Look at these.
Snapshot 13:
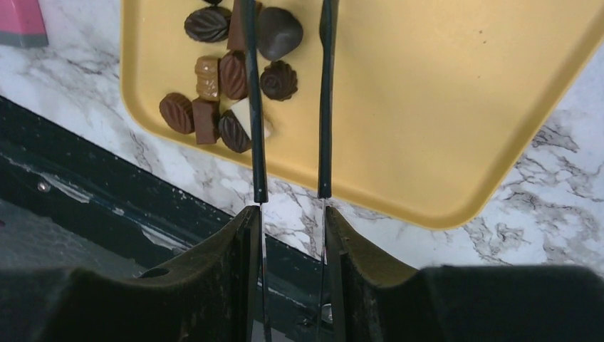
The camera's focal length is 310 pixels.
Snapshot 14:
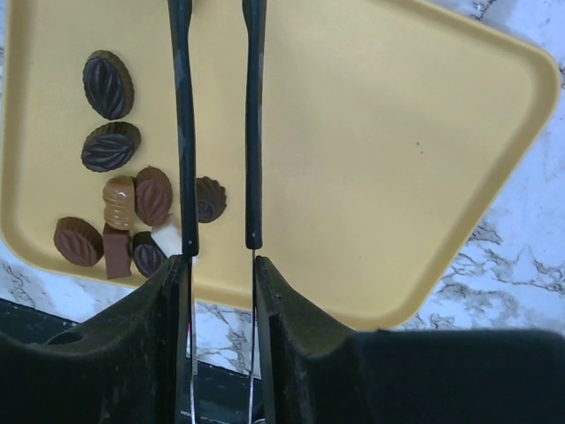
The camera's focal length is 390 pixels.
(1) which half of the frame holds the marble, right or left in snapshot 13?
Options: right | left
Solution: right
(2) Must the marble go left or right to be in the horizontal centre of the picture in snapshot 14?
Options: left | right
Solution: left
